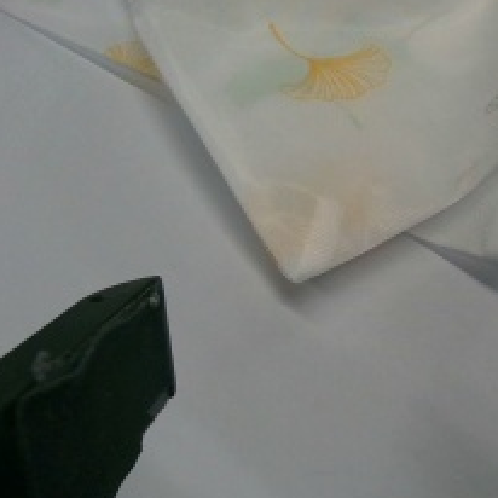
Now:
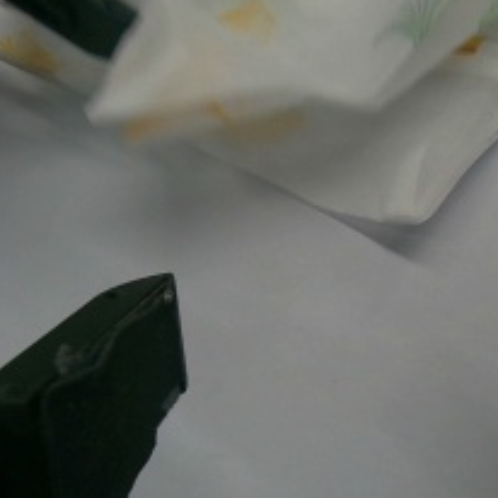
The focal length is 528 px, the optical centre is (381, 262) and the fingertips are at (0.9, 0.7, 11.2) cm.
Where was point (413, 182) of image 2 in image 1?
out of view
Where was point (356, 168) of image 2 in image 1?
[459, 203]
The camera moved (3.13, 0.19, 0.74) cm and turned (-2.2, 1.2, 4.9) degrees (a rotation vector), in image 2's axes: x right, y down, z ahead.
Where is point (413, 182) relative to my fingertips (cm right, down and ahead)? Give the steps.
Same point in image 1: out of view, so can't triangulate
Estimated depth ≈ 18.4 cm
Right of the camera = (x - centre x) * depth / focal length = (413 - 381) * 18.4 / 528 = 1.1 cm
Down from the camera = (y - centre y) * depth / focal length = (182 - 262) * 18.4 / 528 = -2.8 cm
Offset = (right, down, depth) - fingertips = (1.1, -2.8, 18.4) - (0.9, 0.7, 11.2) = (0.2, -3.5, 7.2) cm
Between the fingers? no
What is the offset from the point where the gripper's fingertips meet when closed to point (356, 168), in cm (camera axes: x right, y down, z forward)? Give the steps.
Same point in image 1: (459, 203)
Lens distortion: small
Without the rotation = (459, 203) rotated by (2.2, -1.2, -4.9) degrees = (442, 177)
Parallax in x = 442 - 356 = 86 px
Pixels from centre = 442 - 381 = 61 px
Depth = (focal length * move right - pixels from centre * move ahead) / parallax = (528 * 3.13 - 61 * 0.74) / 86 = (1652.64 - 45.14) / 86 = 1607.5 / 86 = 18.7 cm
Right of the camera = (x - centre x) * depth / focal length = (356 - 381) * 18.7 / 528 = -0.9 cm
Down from the camera = (y - centre y) * depth / focal length = (168 - 262) * 18.7 / 528 = -3.3 cm
Offset = (right, down, depth) - fingertips = (-0.9, -3.3, 18.7) - (0.9, 0.7, 11.2) = (-1.8, -4.0, 7.5) cm
Between the fingers? no
